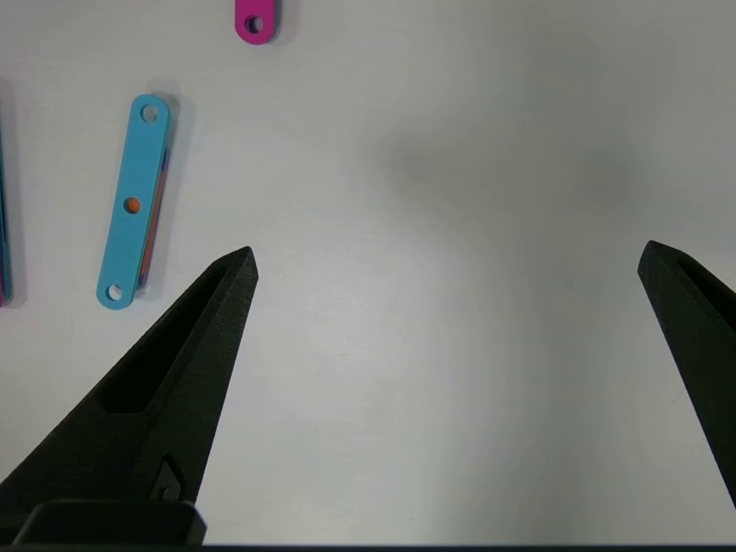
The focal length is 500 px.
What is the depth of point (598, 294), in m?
0.288
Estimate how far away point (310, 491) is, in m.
0.310
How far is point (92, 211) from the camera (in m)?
0.284
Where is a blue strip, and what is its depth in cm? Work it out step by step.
Position in the image: (142, 163)
Edges: (114, 309), (154, 95)
Apparent size = √((154 − 114)² + (309 − 95)²) = 218 px
True size ≈ 11.9 cm
Depth = focal length × true size ÷ apparent size = 500 × 11.9 ÷ 218 = 27.3 cm
